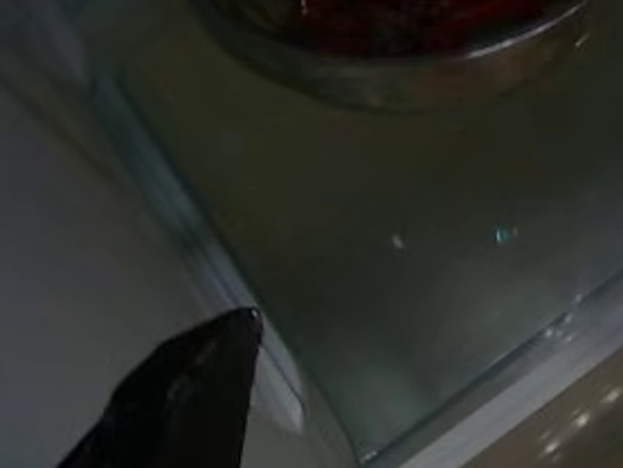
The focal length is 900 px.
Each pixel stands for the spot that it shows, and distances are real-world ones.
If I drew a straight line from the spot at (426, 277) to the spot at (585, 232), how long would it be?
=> Straight line: 0.058 m.
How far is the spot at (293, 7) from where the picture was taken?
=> I'd estimate 0.305 m.
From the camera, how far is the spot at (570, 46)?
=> It's 0.267 m away.
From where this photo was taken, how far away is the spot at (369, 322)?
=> 0.308 m.
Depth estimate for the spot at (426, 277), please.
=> That's 0.310 m.
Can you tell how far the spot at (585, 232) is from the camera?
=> It's 0.303 m away.
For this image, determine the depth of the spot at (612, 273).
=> The spot at (612, 273) sits about 0.296 m away.
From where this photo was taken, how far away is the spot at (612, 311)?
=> Around 0.294 m.
